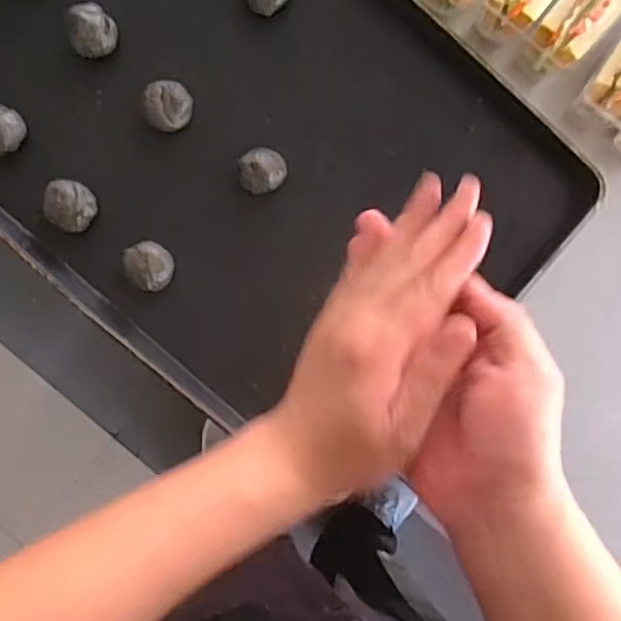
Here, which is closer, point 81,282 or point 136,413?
point 81,282

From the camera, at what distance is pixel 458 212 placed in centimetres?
36.4

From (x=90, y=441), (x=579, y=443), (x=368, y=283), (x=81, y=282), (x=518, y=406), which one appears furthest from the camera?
(x=90, y=441)

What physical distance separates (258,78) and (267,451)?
0.387 metres

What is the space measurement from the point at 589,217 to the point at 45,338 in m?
1.094

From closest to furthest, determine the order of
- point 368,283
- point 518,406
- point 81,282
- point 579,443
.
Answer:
1. point 518,406
2. point 368,283
3. point 81,282
4. point 579,443

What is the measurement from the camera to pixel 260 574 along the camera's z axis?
519mm

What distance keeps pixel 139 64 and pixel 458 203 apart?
14.76 inches

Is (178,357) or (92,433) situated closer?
(178,357)

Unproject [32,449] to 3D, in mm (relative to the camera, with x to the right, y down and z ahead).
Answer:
(-585, 292, 1330)

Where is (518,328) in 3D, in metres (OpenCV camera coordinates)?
(0.105, 0.009, 0.336)

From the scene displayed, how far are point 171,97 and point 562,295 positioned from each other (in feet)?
1.326

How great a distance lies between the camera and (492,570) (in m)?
0.334

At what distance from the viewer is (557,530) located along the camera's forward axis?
0.325 metres

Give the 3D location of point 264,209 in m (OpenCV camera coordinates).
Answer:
(-0.044, -0.094, 0.613)

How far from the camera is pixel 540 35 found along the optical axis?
60.0 cm

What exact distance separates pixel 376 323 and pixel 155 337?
0.309m

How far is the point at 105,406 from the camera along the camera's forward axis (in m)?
1.374

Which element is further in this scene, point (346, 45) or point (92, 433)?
point (92, 433)

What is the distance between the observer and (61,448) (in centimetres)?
135.0

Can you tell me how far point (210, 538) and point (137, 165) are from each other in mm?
381

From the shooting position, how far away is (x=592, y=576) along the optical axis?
1.065 feet

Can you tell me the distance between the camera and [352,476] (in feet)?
1.149
